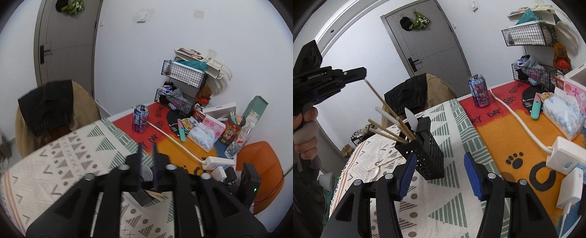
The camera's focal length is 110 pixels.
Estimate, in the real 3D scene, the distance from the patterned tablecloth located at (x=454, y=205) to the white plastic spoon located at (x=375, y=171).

About 29.8 centimeters.

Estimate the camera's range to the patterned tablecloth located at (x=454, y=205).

About 17.1 centimeters.

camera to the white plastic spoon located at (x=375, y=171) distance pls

About 32.8 centimeters.

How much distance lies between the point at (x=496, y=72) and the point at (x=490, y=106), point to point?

About 75.5 centimeters.

